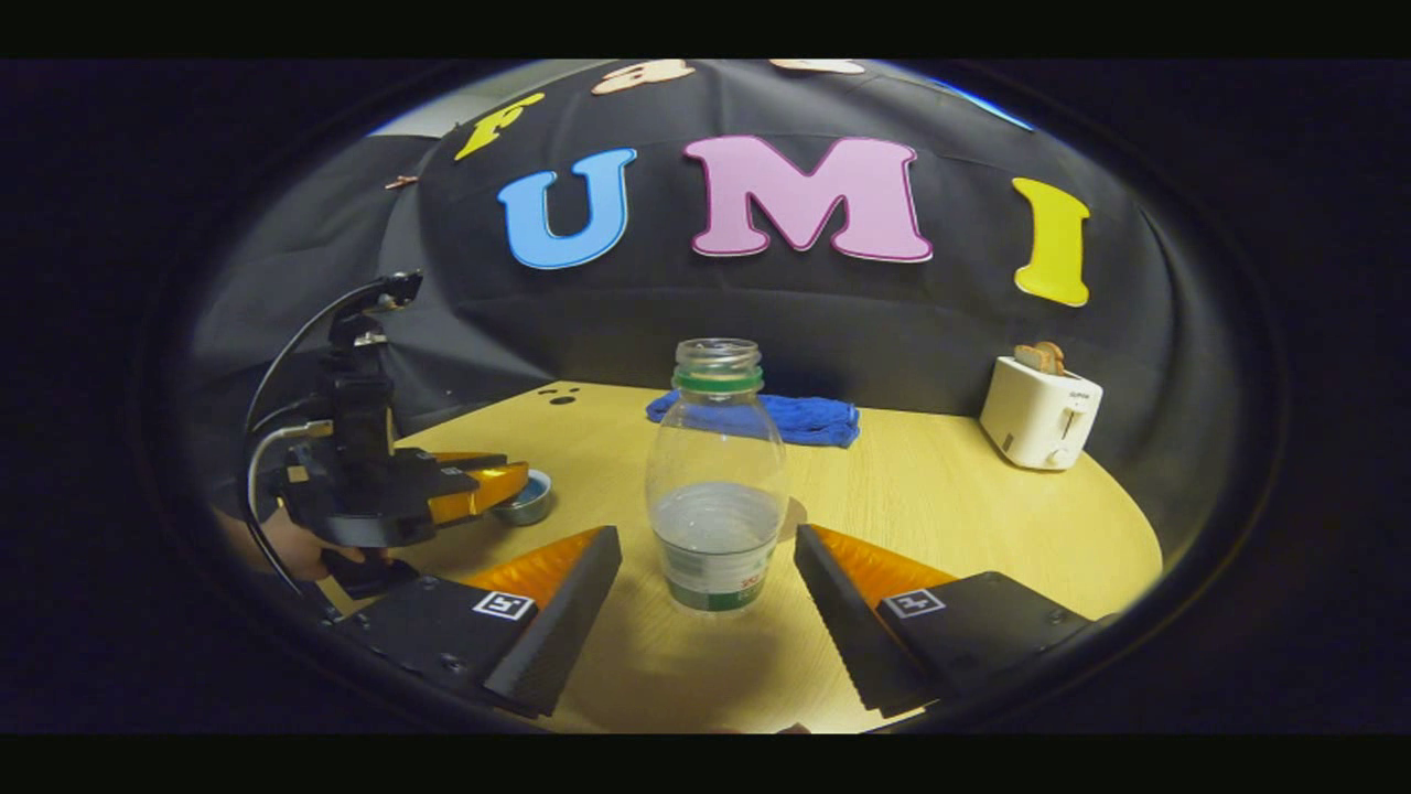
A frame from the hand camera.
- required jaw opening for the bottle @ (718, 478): 5.9cm
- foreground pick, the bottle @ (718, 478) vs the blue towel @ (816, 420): The bottle
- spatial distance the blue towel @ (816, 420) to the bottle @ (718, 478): 35.2cm
